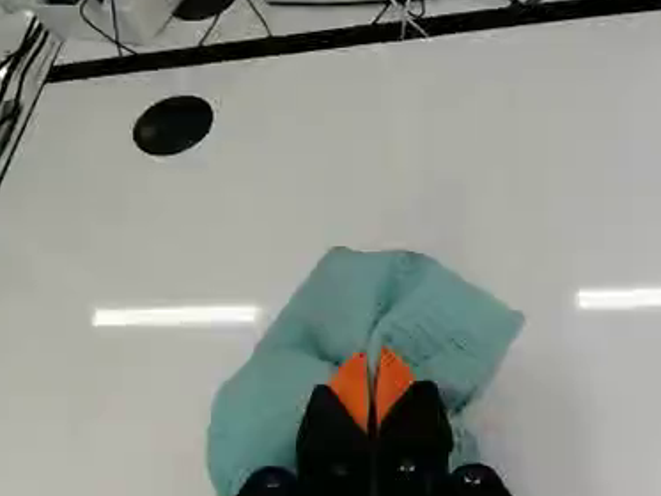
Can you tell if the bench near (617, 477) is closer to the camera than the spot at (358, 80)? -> Yes.
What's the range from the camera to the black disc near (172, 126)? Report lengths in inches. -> 18.8 in.
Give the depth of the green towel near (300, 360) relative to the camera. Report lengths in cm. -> 17.9 cm.
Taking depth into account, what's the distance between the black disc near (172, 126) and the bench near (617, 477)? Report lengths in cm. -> 49.8 cm.
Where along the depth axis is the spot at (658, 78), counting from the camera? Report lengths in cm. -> 39.8 cm.
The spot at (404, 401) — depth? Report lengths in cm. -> 14.6 cm.
